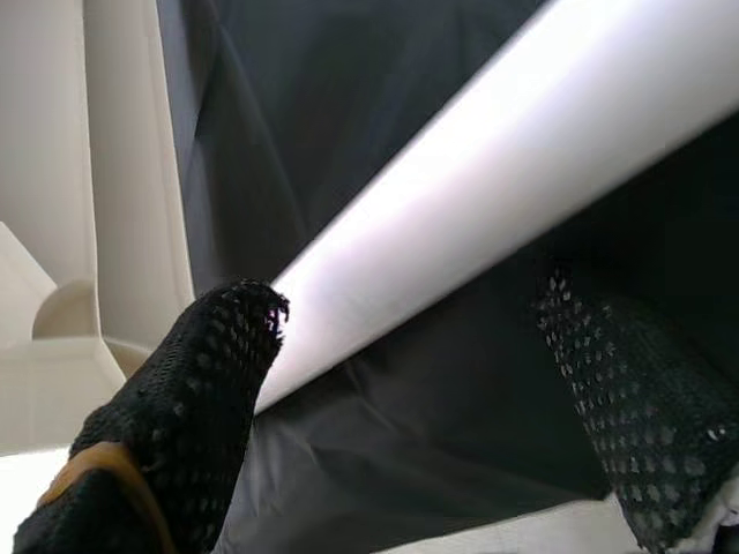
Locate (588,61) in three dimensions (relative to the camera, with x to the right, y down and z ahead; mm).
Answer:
(35, -34, 76)

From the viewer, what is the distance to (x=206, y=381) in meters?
0.066

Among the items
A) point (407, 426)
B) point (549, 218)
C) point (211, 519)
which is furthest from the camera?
point (407, 426)

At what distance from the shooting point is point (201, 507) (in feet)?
0.203

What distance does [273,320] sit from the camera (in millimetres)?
94

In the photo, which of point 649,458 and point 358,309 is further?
point 358,309

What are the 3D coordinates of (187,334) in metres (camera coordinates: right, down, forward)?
(-0.028, 0.010, 0.072)

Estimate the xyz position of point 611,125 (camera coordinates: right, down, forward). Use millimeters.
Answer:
(41, -25, 80)

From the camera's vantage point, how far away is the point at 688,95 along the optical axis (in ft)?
0.250

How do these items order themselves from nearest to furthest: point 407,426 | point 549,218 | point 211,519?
point 211,519
point 549,218
point 407,426

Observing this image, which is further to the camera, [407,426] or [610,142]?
[407,426]

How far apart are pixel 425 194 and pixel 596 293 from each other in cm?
3.7

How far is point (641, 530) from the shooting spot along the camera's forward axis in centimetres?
6.7

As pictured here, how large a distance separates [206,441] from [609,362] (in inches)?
2.41

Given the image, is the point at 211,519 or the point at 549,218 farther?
the point at 549,218

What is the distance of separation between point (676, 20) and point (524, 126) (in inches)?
0.98

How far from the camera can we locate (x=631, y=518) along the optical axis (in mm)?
71

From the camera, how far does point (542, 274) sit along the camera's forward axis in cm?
9.9

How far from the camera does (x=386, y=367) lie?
14.4cm

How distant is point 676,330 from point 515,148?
3.9 centimetres

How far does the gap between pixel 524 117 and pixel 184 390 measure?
70 mm

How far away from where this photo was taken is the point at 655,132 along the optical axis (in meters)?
0.080
